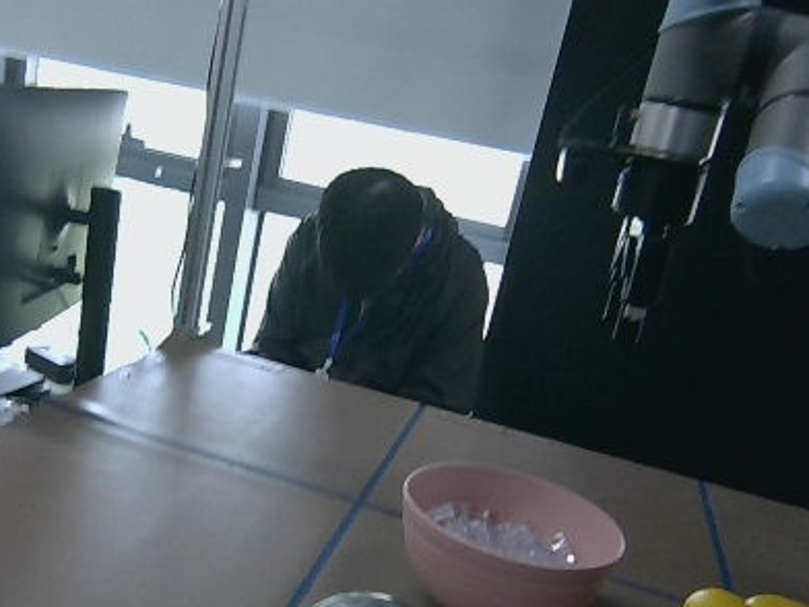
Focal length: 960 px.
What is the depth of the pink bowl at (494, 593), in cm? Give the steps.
Physical size ≈ 16.9 cm
Edge pixels: (403, 521), (602, 583)
Size in pixels = √((602 - 403)² + (583 - 521)²) = 208 px
Depth = focal length × physical size / size in pixels = 960 × 16.9 / 208 = 78.0 cm
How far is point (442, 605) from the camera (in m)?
0.817
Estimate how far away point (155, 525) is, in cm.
89.6
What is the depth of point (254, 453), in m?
1.088
